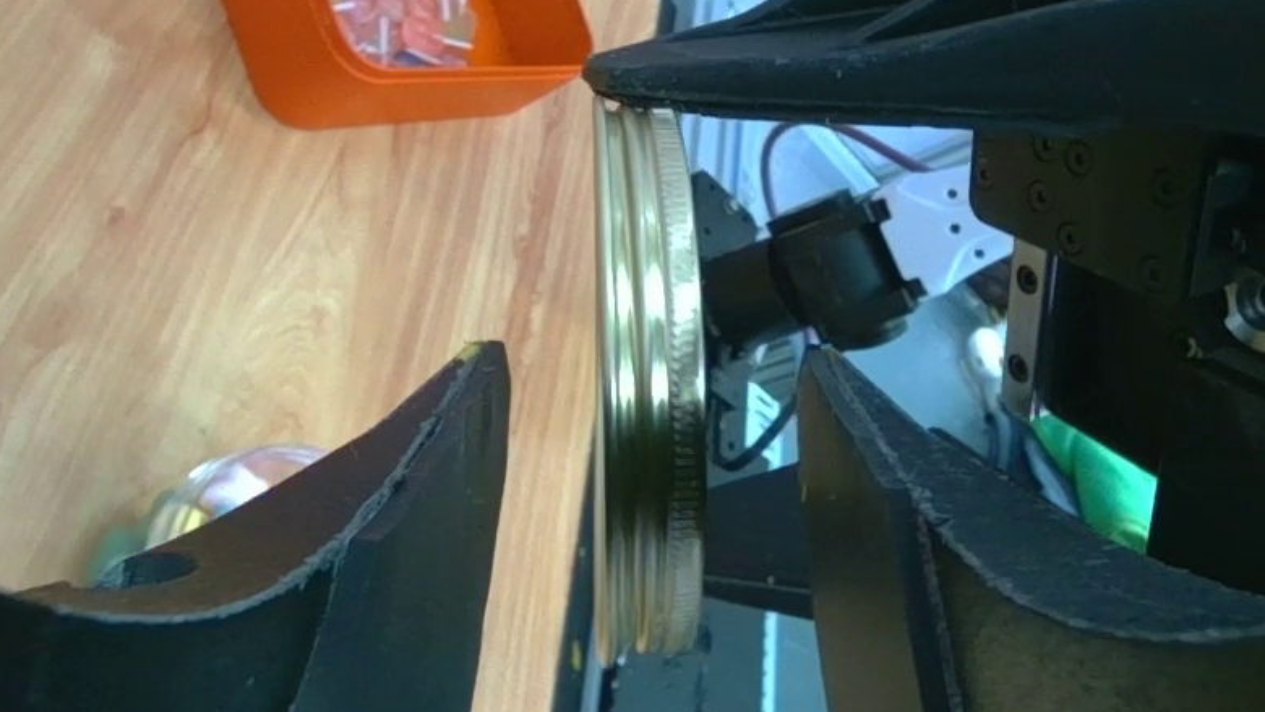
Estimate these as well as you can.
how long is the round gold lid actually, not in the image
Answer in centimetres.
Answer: Approximately 7.3 cm
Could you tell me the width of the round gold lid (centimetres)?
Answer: Approximately 1.2 cm
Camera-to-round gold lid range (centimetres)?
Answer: Approximately 12.3 cm
